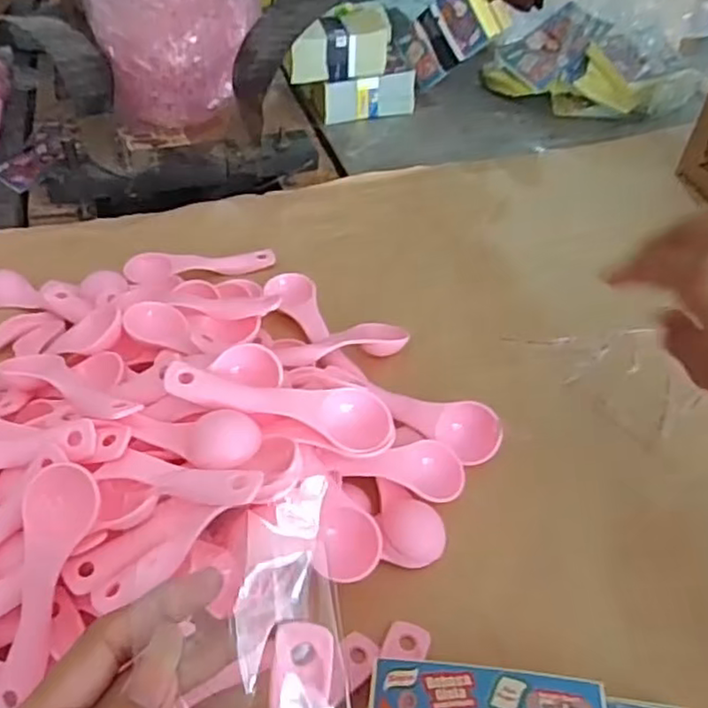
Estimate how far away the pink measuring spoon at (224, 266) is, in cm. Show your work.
Edges: (122, 271), (275, 257)
Physical span across the view ≈ 11.7 cm
Apparent span = sqrt((275 - 122)^2 + (271 - 257)^2) = 154 px
Focal length ≈ 650 px
Depth = focal length * physical span / apparent span = 650 * 11.7 / 154 = 49.4 cm
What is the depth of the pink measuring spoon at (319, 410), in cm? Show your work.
Edges: (174, 361), (395, 435)
Physical span across the view ≈ 11.4 cm
Apparent span = sqrt((395 - 174)^2 + (435 - 361)^2) = 233 px
Depth = focal length * physical span / apparent span = 650 * 11.4 / 233 = 31.8 cm
